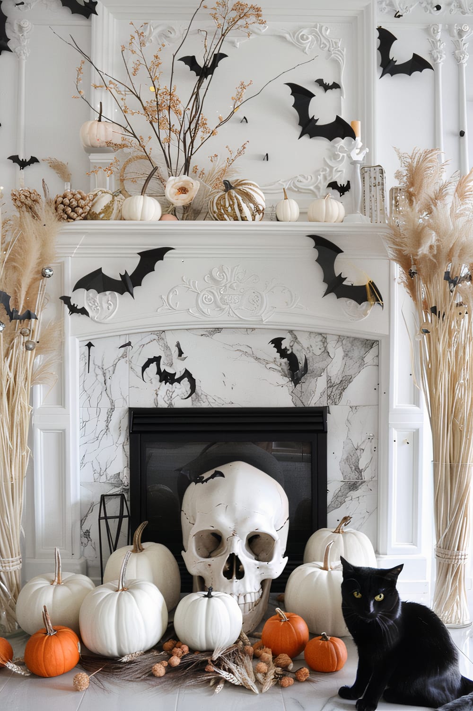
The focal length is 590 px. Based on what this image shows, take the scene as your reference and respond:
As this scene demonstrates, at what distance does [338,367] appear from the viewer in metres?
2.71

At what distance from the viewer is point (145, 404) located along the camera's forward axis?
106 inches

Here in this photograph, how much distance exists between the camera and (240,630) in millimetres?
2115

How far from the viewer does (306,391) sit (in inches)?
107

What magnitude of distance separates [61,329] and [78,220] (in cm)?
49

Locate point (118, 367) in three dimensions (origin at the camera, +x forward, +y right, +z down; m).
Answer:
(2.69, -0.54, 0.06)

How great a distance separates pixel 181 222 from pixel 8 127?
1.01 meters

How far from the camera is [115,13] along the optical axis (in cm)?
276

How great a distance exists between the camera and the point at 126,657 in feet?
6.70

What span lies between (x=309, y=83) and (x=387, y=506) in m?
2.01

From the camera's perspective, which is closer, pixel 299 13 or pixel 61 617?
pixel 61 617

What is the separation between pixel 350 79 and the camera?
9.17 ft

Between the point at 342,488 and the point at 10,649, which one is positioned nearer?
the point at 10,649

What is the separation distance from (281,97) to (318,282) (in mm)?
912

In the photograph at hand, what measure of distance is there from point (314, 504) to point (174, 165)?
1714mm

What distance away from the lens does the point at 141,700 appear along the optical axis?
1.86 m

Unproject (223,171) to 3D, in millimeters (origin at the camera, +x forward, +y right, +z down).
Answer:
(2723, -58, -853)

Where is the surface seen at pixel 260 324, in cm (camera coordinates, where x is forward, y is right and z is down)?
(266, 11, -14)

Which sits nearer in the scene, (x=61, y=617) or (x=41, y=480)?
(x=61, y=617)

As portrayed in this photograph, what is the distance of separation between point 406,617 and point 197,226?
5.53 feet

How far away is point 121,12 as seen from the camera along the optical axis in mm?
2750
